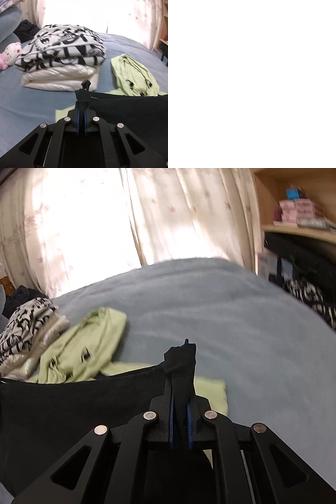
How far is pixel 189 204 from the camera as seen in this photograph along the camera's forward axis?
0.997m

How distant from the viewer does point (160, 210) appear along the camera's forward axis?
1050 millimetres

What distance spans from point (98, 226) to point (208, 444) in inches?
63.66

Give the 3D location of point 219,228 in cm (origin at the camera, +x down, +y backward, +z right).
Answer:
(-92.5, -108.9, 43.4)

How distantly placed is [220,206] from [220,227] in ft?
0.695

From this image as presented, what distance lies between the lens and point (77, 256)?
1.233 m

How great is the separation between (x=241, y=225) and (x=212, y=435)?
146.8 cm

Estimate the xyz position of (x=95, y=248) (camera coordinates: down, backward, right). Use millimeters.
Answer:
(-818, -1218, -682)

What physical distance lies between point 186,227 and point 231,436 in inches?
57.31

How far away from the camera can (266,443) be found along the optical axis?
50 mm

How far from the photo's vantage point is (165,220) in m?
1.101

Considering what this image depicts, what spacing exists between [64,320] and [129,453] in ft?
2.152

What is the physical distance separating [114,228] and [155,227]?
0.373 m

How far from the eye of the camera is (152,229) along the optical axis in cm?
115.6

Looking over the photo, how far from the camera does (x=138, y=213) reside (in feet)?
3.480

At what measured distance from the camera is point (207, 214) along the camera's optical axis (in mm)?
1031

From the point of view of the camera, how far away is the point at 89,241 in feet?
3.827

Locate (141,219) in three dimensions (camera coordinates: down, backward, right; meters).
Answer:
(-1.005, -1.096, -0.235)
